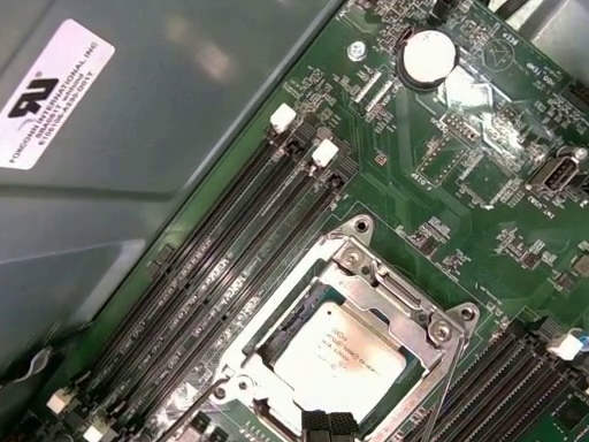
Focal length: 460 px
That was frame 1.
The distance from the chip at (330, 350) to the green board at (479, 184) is 88 millimeters.
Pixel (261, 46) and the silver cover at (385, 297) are 103 millimeters apart.
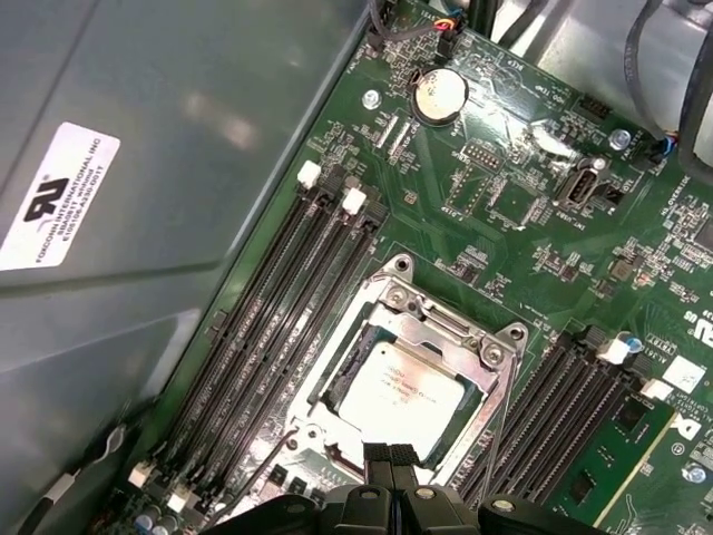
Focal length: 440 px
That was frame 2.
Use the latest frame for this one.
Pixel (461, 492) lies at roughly 188 millimeters from the camera.
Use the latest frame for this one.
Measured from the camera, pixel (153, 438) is 202 millimeters away.
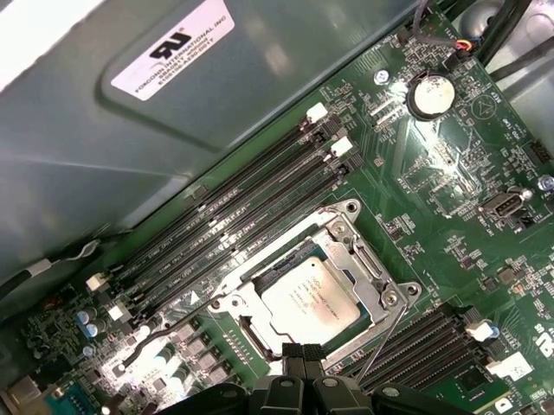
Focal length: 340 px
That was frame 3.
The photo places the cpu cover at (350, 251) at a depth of 182 millimeters.
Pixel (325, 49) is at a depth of 145 millimeters.
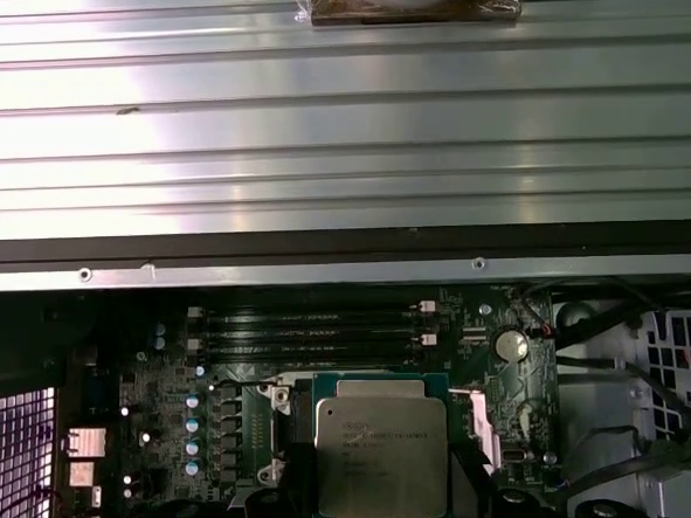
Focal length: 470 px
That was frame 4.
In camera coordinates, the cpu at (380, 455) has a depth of 142 millimeters.
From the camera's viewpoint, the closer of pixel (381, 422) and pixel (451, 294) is pixel (381, 422).
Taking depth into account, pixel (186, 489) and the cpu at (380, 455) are 209 millimeters apart.
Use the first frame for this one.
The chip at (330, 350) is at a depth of 180 millimeters.
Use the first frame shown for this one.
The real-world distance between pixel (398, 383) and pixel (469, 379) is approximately 28 millimeters.
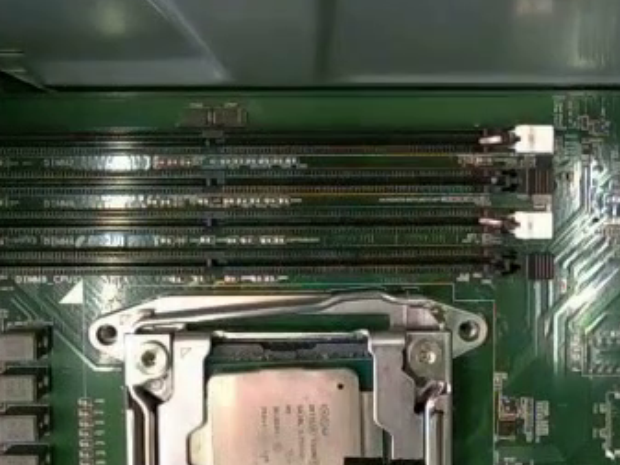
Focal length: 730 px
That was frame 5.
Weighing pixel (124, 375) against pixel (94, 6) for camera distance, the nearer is pixel (94, 6).
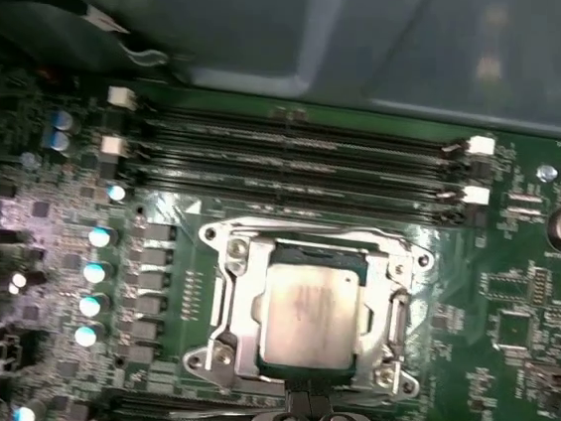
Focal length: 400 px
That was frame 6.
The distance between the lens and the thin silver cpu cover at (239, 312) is 162 millimeters.
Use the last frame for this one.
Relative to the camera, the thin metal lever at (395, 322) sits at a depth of 165 millimeters.
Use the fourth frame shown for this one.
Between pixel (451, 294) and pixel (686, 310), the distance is 135 millimeters.
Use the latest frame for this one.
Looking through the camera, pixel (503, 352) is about 172 millimeters away.
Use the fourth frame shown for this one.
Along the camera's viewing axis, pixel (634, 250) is 156 millimeters out.
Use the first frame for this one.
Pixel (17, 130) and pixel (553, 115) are 181 millimeters apart.
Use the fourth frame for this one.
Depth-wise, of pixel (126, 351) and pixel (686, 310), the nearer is pixel (686, 310).
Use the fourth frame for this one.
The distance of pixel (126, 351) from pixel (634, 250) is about 294 millimeters.
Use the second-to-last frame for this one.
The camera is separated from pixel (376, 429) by 187 millimeters.
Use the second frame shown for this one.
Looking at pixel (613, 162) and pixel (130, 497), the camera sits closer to pixel (613, 162).
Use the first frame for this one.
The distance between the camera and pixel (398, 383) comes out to 185 millimeters.
